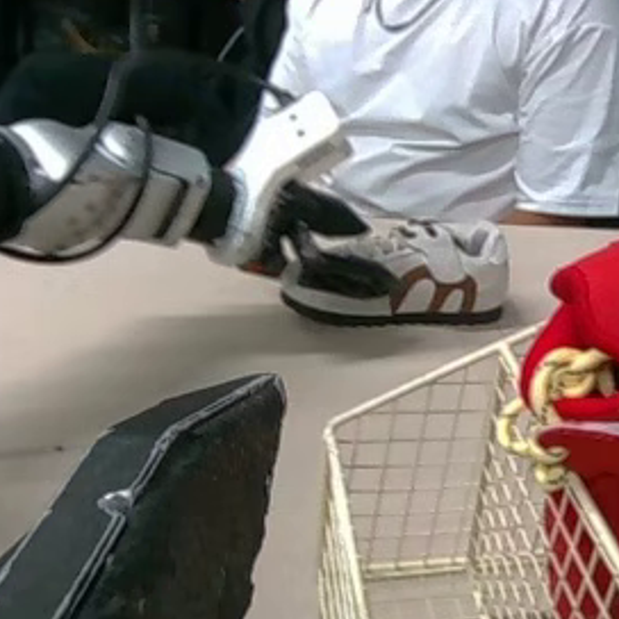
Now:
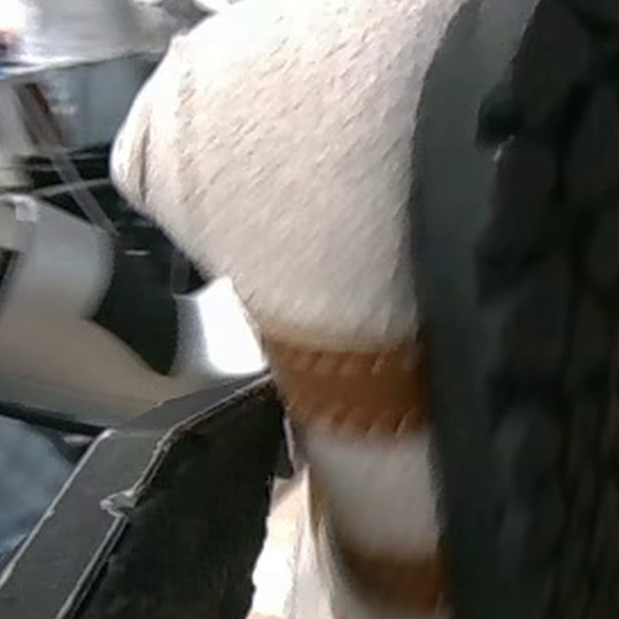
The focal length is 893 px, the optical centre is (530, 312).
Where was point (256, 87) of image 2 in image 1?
moved
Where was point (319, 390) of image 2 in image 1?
moved
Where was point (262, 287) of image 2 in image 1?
moved
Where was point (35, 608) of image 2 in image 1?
on the gripper
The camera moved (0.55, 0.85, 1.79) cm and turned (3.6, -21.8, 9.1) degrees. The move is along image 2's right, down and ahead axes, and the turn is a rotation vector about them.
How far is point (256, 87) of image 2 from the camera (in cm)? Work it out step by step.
In image 1: it moved, so can't triangulate
Depth: about 8.0 cm
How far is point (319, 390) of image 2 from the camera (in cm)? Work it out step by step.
In image 1: it moved, so can't triangulate
Depth: about 8.0 cm
